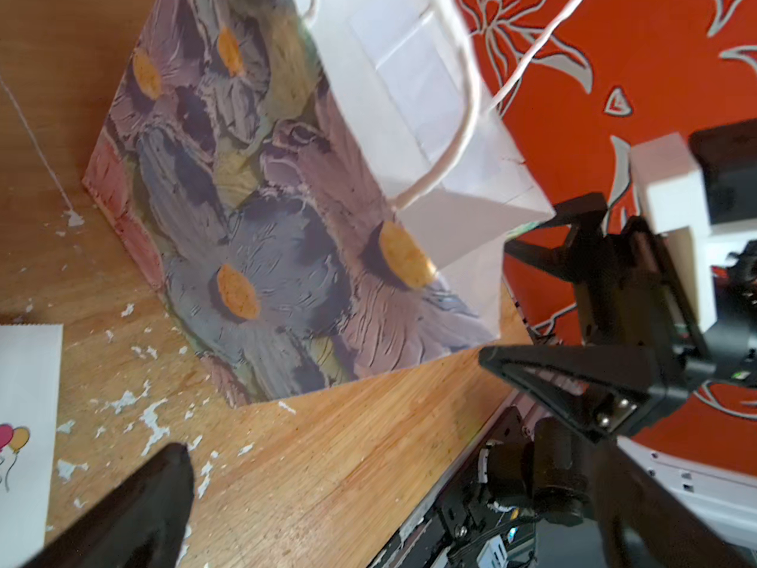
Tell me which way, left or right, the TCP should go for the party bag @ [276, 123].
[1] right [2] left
2
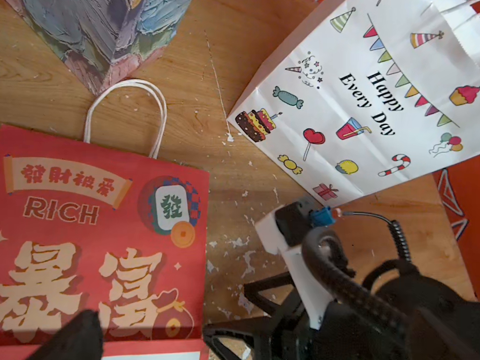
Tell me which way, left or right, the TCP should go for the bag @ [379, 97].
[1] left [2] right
2
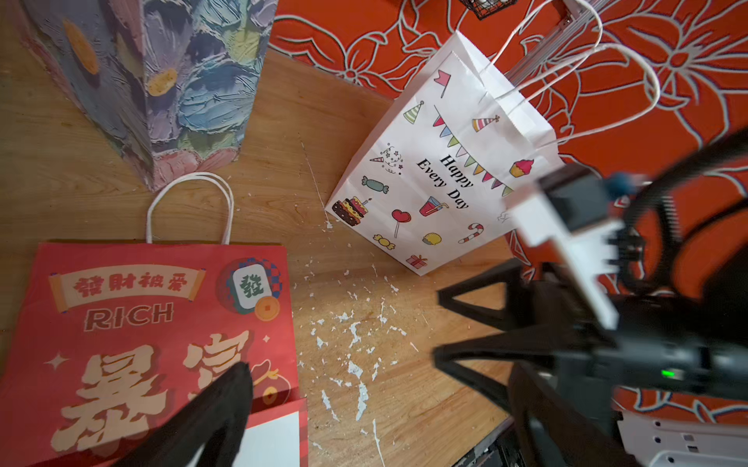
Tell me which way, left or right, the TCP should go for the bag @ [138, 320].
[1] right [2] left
2
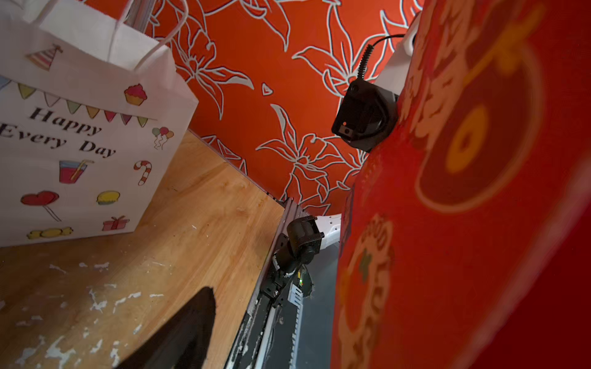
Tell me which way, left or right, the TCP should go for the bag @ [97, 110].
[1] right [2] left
2
